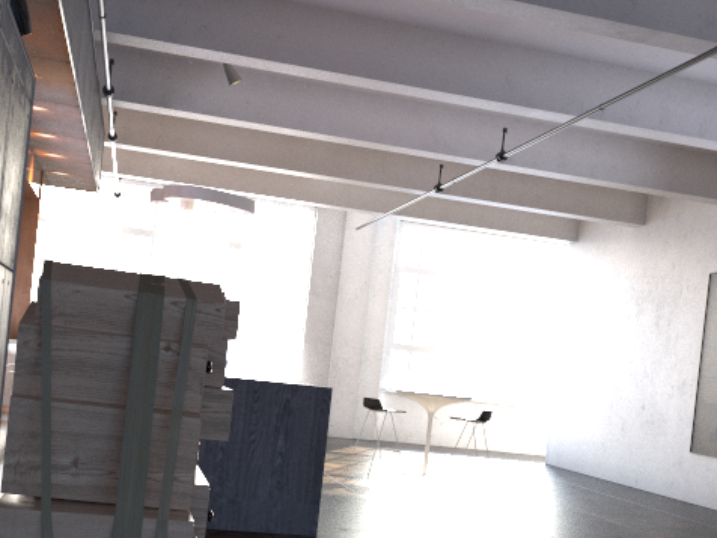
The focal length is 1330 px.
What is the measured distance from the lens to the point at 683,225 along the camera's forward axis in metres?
16.3

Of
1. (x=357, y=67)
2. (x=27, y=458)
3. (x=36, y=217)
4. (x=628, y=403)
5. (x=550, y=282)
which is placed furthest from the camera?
(x=550, y=282)

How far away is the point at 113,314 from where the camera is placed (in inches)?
141

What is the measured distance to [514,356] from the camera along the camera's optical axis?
76.5 feet

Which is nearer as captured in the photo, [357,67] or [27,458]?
[27,458]

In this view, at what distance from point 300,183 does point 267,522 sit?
1164 cm

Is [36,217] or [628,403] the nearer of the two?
[36,217]

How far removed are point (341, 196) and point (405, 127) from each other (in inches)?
226

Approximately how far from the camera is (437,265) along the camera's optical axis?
23210 millimetres

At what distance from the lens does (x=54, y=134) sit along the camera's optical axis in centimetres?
1142

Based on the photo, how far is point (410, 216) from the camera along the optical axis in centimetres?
2008

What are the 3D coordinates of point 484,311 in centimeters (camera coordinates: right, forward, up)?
(217, 2329, -72)

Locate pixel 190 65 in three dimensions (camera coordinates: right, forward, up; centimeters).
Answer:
(-162, 1393, 198)

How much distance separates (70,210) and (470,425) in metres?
7.33

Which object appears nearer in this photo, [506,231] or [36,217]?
[36,217]

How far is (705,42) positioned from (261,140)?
29.1 ft

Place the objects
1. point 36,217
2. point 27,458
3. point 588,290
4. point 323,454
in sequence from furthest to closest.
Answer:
1. point 588,290
2. point 36,217
3. point 323,454
4. point 27,458

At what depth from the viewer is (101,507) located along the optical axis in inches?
137

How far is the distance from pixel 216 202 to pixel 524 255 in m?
10.3

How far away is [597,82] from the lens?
1155cm

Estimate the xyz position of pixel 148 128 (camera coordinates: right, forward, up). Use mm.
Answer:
(-2440, 16714, 1624)

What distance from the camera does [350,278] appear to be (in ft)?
73.9

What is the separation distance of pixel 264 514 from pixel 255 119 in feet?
20.5
